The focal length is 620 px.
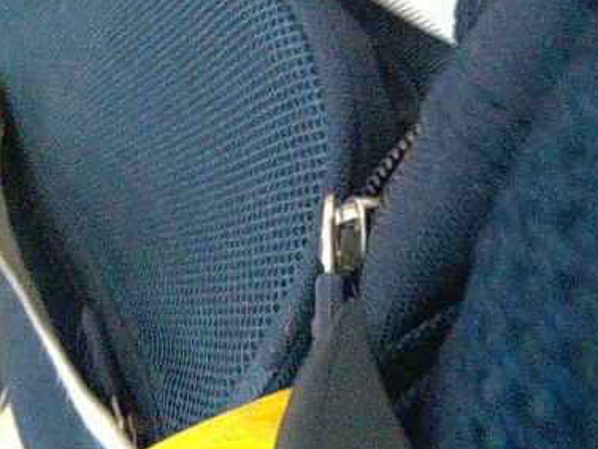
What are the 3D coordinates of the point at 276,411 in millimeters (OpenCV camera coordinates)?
(-3, 24, 84)

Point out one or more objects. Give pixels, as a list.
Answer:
- metal slider [348,232]
- mesh panel [181,141]

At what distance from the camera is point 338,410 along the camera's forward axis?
0.212 ft

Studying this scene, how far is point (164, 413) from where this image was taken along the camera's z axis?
173 millimetres

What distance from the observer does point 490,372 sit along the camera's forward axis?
0.207 ft

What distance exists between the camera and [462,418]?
0.064 metres

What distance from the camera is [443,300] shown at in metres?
0.083

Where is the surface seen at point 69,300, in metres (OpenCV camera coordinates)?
(-0.080, 0.026, 0.229)

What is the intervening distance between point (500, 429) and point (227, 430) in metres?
0.034

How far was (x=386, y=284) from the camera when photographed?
0.087m

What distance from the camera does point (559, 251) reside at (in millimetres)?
60

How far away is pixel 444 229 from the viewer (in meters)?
0.083
